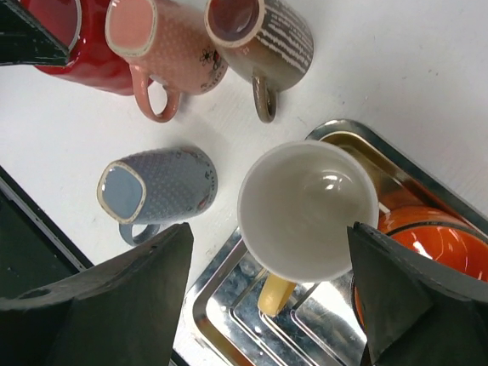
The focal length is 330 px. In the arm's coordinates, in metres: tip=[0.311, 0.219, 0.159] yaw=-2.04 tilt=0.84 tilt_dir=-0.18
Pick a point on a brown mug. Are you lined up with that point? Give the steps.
Brown mug: at (265, 41)
Where the gripper would land if lowered straight down: (322, 199)
Offset right in the image ≈ -0.024 m
Offset up in the image ≈ 0.108 m
Image right, in the arm's axes = (cos(yaw), sin(yaw)) = (cos(-2.04), sin(-2.04)) = (-0.452, -0.892)
Image up, in the arm's axes = (-sin(yaw), cos(yaw)) = (0.892, -0.452)
Move = offset right * image right + offset up * image up = -0.024 * (-0.452, -0.892) + 0.108 * (0.892, -0.452) = (0.107, -0.027) m
Target = tip + move = (0.311, 0.219) + (0.107, -0.027) = (0.418, 0.192) m
Distance to move = sqrt(0.107^2 + (-0.027)^2) = 0.110 m
Lined up (within 0.02 m)? 0.110 >= 0.02, so no
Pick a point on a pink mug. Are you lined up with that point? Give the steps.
Pink mug: at (156, 32)
Where the gripper would land if lowered straight down: (322, 199)
Offset right in the image ≈ -0.098 m
Offset up in the image ≈ 0.118 m
Image right, in the arm's axes = (cos(yaw), sin(yaw)) = (cos(-2.04), sin(-2.04)) = (-0.452, -0.892)
Image up, in the arm's axes = (-sin(yaw), cos(yaw)) = (0.892, -0.452)
Move = offset right * image right + offset up * image up = -0.098 * (-0.452, -0.892) + 0.118 * (0.892, -0.452) = (0.150, 0.034) m
Target = tip + move = (0.311, 0.219) + (0.150, 0.034) = (0.461, 0.253) m
Distance to move = sqrt(0.150^2 + 0.034^2) = 0.154 m
Lined up (within 0.02 m)? 0.154 >= 0.02, so no
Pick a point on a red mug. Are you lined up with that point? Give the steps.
Red mug: at (70, 9)
Where the gripper would land if lowered straight down: (322, 199)
Offset right in the image ≈ -0.174 m
Offset up in the image ≈ 0.145 m
Image right, in the arm's axes = (cos(yaw), sin(yaw)) = (cos(-2.04), sin(-2.04)) = (-0.452, -0.892)
Image up, in the arm's axes = (-sin(yaw), cos(yaw)) = (0.892, -0.452)
Move = offset right * image right + offset up * image up = -0.174 * (-0.452, -0.892) + 0.145 * (0.892, -0.452) = (0.208, 0.090) m
Target = tip + move = (0.311, 0.219) + (0.208, 0.090) = (0.519, 0.309) m
Distance to move = sqrt(0.208^2 + 0.090^2) = 0.227 m
Lined up (within 0.02 m)? 0.227 >= 0.02, so no
